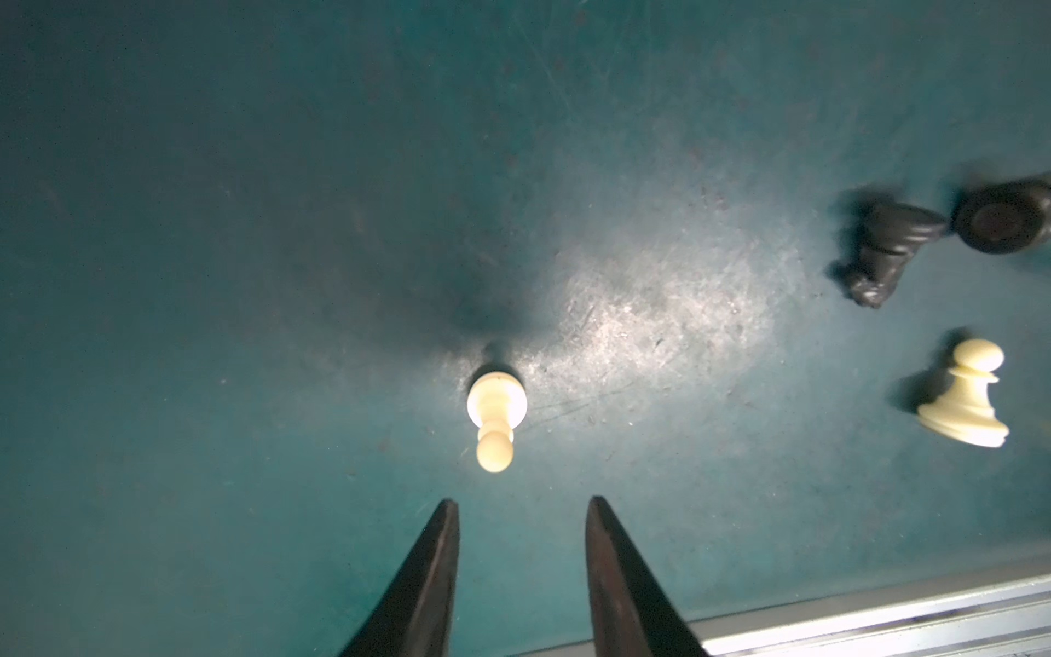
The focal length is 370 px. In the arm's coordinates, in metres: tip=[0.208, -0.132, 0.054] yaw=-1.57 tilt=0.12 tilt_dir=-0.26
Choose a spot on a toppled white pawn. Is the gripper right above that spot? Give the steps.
Toppled white pawn: at (496, 420)
Going straight down, the gripper lands at: (517, 417)
Error right in the image ≈ -0.007 m
Error up in the image ≈ 0.010 m
Image right, in the arm's axes = (cos(yaw), sin(yaw)) = (cos(-1.57), sin(-1.57)) = (0.001, -1.000)
Image up, in the arm's axes = (-sin(yaw), cos(yaw)) = (1.000, 0.001)
Move = error right × image right + error up × image up = -0.007 × (0.001, -1.000) + 0.010 × (1.000, 0.001) = (0.010, 0.007) m
Target = tip + move = (0.208, -0.132) + (0.010, 0.007) = (0.218, -0.125) m
Distance to move = √(0.010² + 0.007²) = 0.012 m
Lined up (within 0.02 m)? 0.012 < 0.02, so yes
